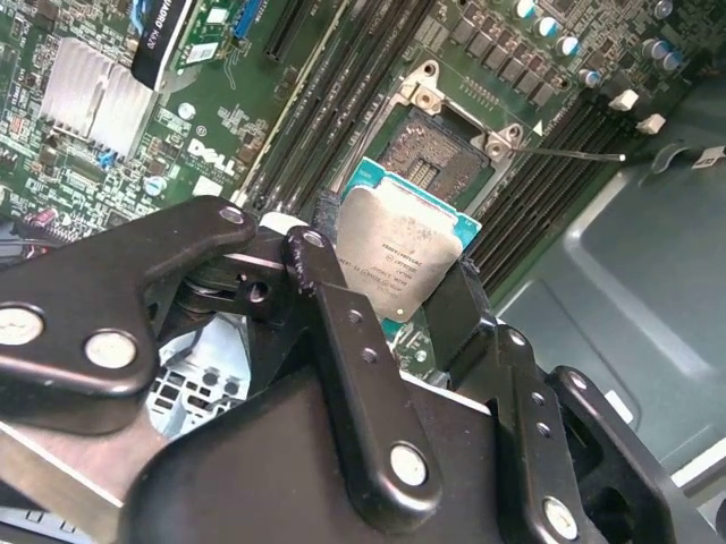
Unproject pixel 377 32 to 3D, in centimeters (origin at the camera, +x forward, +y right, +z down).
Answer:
(21.5, 0.8, -11.4)

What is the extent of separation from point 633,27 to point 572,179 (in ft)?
0.255

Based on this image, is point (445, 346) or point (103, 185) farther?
point (103, 185)

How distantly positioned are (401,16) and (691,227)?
0.542 ft

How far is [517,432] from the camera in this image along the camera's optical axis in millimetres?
81

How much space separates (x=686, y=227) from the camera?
20.2cm

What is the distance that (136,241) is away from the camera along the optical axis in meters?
0.080

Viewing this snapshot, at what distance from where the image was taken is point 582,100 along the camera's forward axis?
0.758ft

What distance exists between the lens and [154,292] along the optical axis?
0.078m

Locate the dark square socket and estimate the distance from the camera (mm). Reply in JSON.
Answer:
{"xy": [438, 158], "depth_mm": 242}

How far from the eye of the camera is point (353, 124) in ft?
0.768

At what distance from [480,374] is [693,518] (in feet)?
0.156

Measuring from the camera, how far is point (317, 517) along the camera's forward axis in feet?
0.184

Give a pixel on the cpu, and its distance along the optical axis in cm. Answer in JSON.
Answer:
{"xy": [397, 255], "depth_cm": 14.5}

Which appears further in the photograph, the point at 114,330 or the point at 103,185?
the point at 103,185

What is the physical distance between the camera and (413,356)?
0.311 m

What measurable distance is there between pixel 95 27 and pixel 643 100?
0.272 m

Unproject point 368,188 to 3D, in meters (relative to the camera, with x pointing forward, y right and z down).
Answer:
(0.136, 0.002, -0.025)
